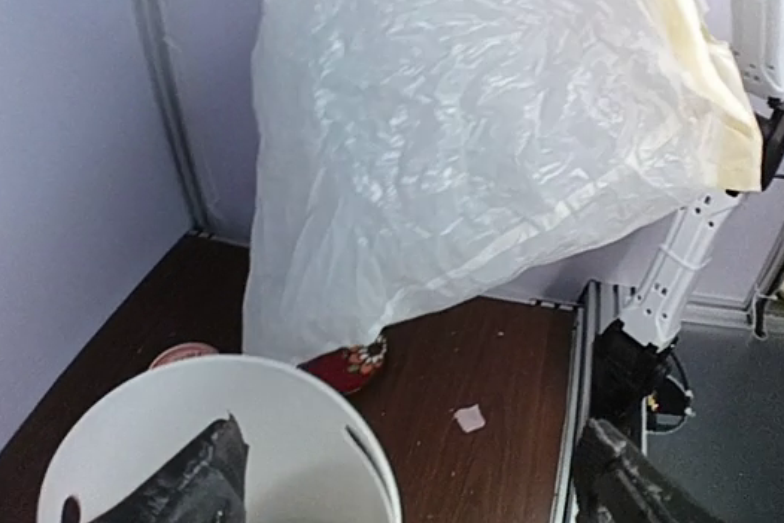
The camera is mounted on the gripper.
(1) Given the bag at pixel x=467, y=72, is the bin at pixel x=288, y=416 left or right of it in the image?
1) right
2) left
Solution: 2)
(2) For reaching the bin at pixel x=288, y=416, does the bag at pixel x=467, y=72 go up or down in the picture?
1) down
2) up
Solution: 1)
